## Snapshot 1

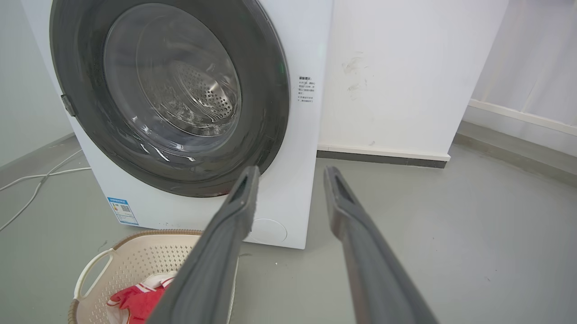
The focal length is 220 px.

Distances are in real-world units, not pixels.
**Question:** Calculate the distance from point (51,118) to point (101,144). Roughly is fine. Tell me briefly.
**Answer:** 38 inches or so.

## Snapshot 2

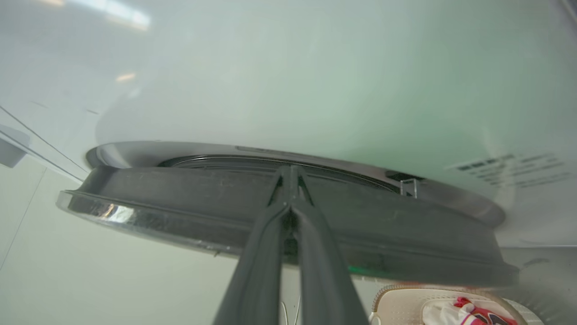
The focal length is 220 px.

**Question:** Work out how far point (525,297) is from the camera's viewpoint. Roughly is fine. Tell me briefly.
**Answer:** Approximately 16 inches.

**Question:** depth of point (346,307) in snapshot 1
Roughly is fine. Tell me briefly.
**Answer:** Maybe 22 inches.

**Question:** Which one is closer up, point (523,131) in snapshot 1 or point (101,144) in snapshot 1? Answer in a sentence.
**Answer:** The closer one is point (101,144) in snapshot 1.

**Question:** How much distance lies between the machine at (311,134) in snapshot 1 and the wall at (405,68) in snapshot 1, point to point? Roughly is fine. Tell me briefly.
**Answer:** 27 inches or so.

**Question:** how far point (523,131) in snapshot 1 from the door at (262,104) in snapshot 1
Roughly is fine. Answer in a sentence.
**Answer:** I get 68 inches.

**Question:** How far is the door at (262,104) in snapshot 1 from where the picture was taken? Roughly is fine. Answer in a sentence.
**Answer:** The camera is 16 inches from the door at (262,104) in snapshot 1.

